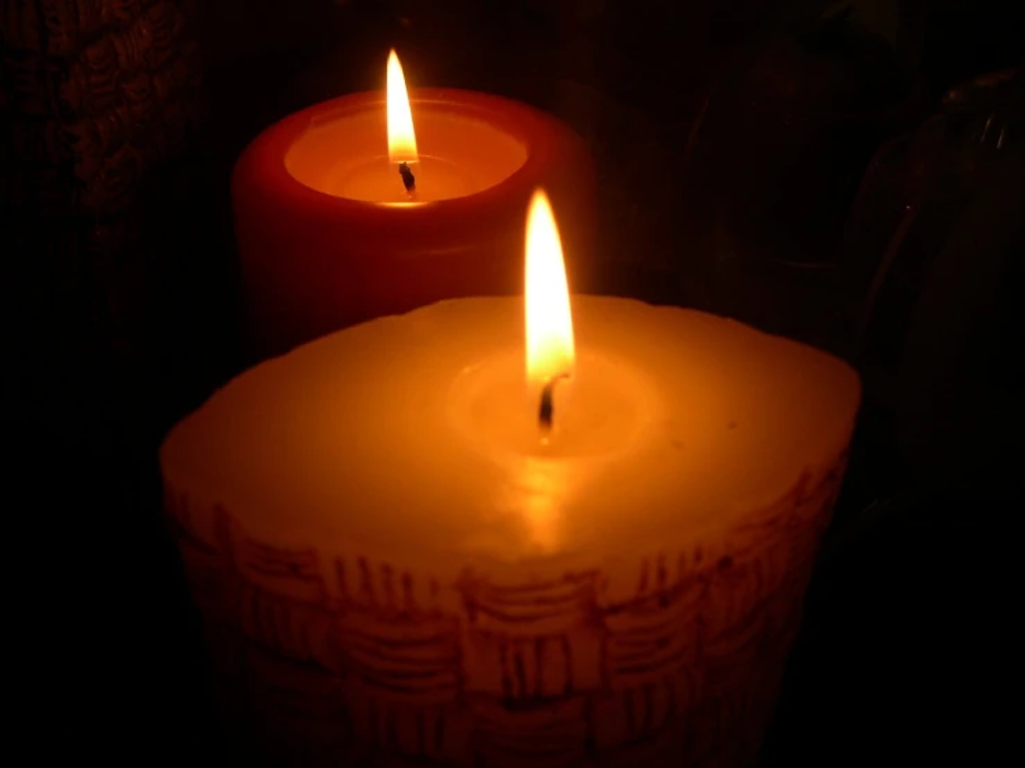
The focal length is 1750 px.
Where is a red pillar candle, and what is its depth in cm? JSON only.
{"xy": [393, 233], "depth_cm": 32.4}
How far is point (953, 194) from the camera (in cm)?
34.1
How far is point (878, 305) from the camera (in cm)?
35.0
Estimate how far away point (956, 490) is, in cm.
34.1
